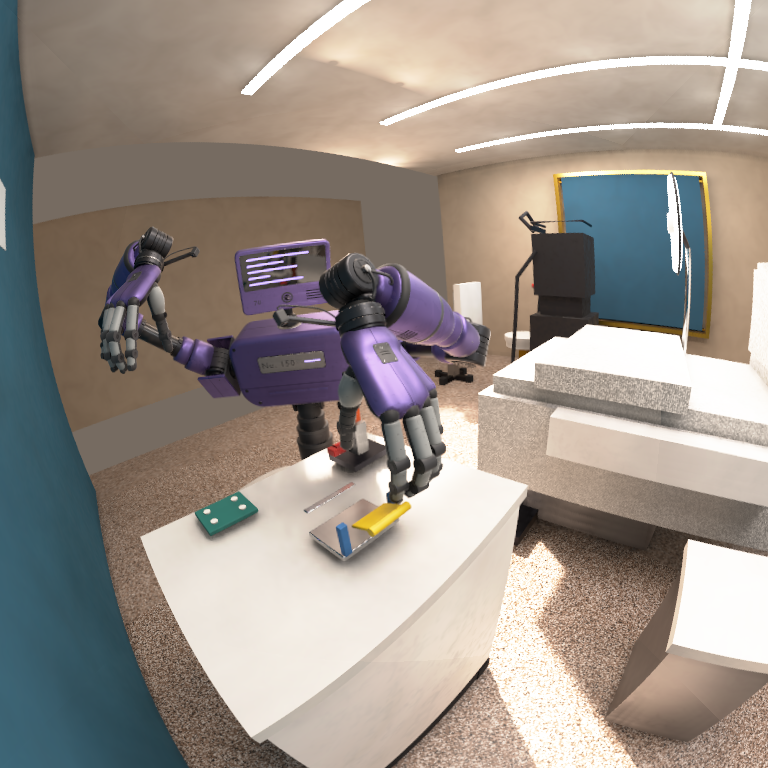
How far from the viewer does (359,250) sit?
672.7cm

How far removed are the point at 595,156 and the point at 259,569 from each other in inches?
193.17

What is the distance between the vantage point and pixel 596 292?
3662 mm

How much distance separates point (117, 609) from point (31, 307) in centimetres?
186.6

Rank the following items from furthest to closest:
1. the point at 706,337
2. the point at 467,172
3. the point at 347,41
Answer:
the point at 467,172
the point at 706,337
the point at 347,41

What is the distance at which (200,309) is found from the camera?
4685mm

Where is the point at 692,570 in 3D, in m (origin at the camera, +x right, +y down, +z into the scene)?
(0.849, 0.513, 0.610)

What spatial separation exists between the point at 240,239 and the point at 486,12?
4.77 metres

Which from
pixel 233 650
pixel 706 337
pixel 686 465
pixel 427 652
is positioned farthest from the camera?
pixel 706 337

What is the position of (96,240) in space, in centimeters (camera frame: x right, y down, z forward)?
(-381.8, -190.6, 332.7)

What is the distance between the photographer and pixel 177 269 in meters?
4.30

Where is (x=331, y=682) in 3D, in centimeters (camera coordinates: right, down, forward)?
(-6.6, 37.5, 33.0)

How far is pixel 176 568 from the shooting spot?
0.52 metres

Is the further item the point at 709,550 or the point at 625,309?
the point at 625,309

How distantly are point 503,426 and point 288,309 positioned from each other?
3.258 feet

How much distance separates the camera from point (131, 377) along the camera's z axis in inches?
159.82

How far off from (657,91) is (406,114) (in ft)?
7.13

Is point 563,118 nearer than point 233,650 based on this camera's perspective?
No

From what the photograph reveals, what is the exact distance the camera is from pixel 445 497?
0.70m

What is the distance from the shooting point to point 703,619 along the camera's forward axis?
1.514 feet

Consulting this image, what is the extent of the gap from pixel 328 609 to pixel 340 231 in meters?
6.74

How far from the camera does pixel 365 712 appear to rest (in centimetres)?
42.5
